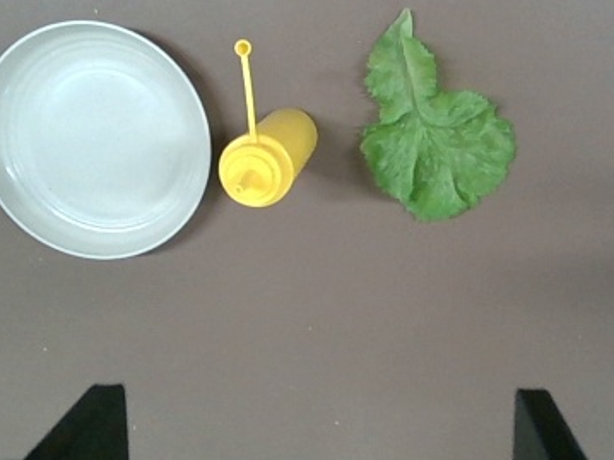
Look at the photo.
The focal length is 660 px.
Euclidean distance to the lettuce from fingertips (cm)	38.8
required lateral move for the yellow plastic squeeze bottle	left
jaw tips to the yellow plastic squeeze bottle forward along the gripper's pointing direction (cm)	24.7
